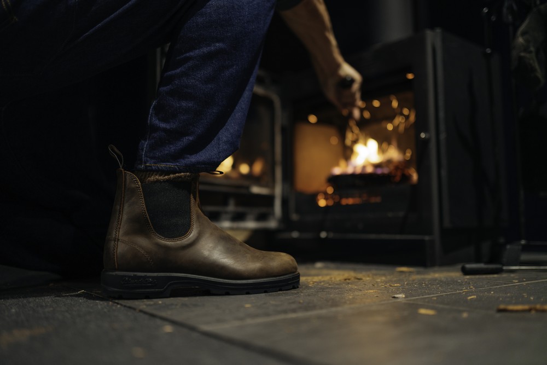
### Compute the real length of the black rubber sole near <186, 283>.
0.307 m

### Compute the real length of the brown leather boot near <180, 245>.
0.311 m

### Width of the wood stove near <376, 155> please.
0.571 m

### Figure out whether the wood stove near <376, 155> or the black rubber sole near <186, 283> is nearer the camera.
the black rubber sole

